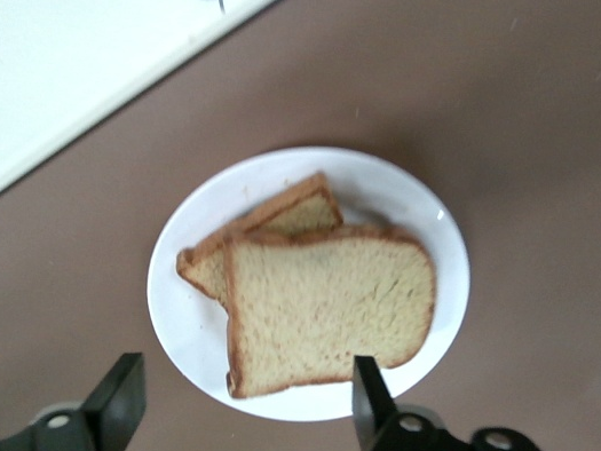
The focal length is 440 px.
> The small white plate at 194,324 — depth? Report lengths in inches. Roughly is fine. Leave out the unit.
13
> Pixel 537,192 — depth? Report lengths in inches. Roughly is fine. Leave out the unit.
13
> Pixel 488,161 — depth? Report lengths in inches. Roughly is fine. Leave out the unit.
12
